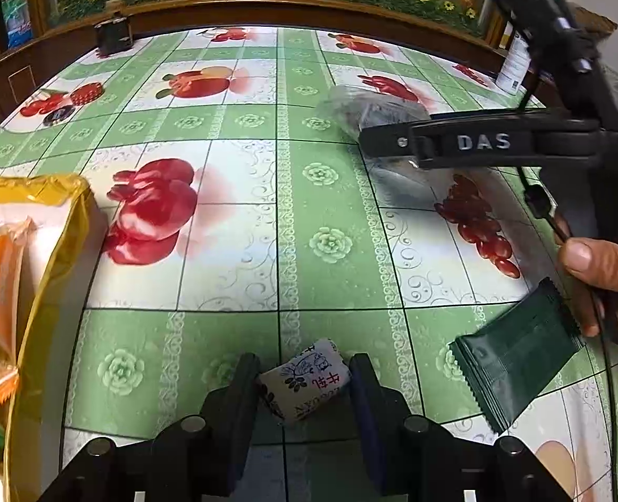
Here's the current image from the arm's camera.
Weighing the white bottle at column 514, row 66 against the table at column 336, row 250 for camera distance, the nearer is the table.
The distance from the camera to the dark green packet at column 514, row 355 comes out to 13.4 centimetres.
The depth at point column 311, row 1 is 86.6 centimetres.
